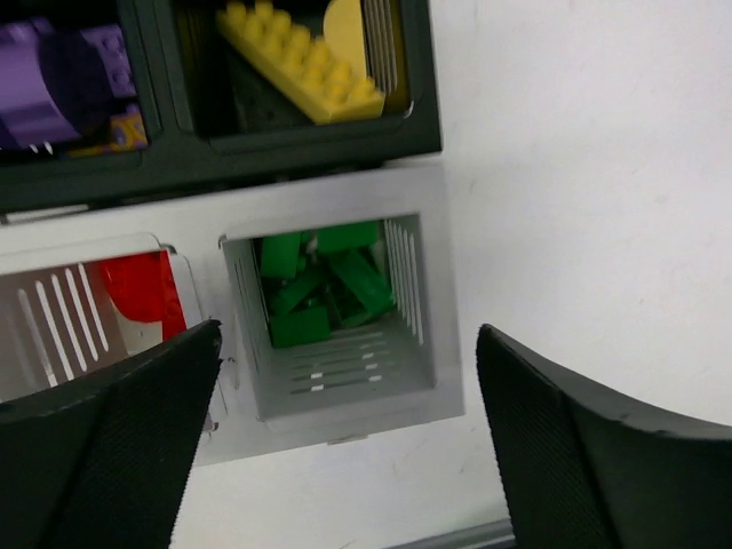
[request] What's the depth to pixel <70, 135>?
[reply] Somewhere near 7.3 in.
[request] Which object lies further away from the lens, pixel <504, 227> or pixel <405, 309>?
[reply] I'd go with pixel <504, 227>.
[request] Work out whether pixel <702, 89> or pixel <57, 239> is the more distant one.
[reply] Pixel <702, 89> is more distant.
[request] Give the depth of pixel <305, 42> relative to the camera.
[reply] Roughly 8.3 in.
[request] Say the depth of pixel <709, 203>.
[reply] Somewhere near 12.9 in.
